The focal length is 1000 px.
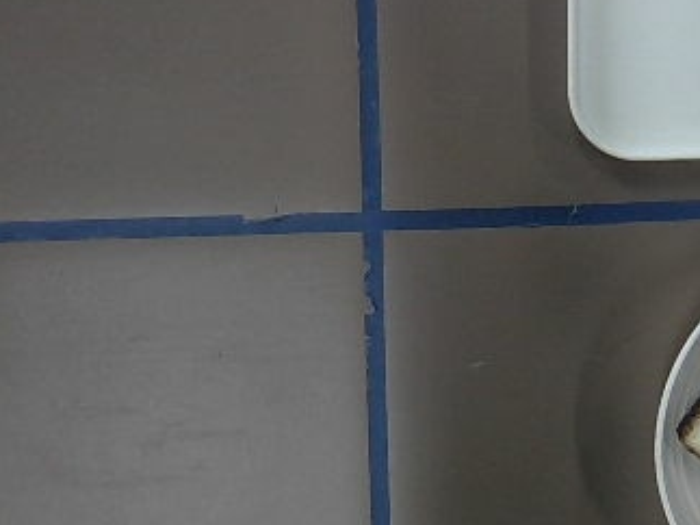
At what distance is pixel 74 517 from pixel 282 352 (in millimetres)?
139

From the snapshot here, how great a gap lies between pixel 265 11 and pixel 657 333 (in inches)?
10.04

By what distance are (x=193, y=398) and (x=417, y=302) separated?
0.409 feet

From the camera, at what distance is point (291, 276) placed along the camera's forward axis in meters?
0.512

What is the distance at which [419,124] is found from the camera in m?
0.506

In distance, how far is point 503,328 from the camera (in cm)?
50.8

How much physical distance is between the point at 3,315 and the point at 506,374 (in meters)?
0.258

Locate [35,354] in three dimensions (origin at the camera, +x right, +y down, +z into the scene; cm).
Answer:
(-16.0, 4.7, 51.9)

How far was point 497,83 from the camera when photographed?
503 mm

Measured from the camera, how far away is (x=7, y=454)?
52.2 cm

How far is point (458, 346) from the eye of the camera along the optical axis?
51.0cm

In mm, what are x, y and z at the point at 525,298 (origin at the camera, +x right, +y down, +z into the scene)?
(90, 18, 507)

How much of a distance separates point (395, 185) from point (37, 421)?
220 mm

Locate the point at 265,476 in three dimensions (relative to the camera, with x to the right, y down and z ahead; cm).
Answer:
(-4.4, 11.1, 51.7)

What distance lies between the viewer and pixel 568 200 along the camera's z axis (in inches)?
19.86

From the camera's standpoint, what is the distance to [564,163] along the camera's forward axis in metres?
0.504

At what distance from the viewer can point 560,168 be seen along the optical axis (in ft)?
1.653

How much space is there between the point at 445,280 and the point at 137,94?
0.588ft
